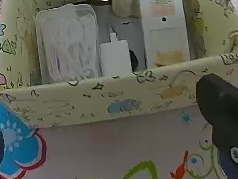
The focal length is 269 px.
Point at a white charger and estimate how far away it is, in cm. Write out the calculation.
Location: (114, 56)
Edge pixels: (100, 56), (129, 53)
Size in pixels = sqrt((129 - 100)**2 + (56 - 53)**2) = 29 px
Actual size ~ 2.7 cm
Distance from the camera = focal length * actual size / size in pixels = 269 * 2.7 / 29 = 25.0 cm
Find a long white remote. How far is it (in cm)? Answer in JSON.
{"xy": [162, 18], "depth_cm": 25.8}
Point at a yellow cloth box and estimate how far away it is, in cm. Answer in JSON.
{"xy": [107, 102], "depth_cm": 20.3}
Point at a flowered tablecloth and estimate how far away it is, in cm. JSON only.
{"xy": [63, 167], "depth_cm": 24.3}
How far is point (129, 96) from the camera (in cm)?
19.8
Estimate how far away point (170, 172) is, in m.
0.236
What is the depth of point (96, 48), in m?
0.249
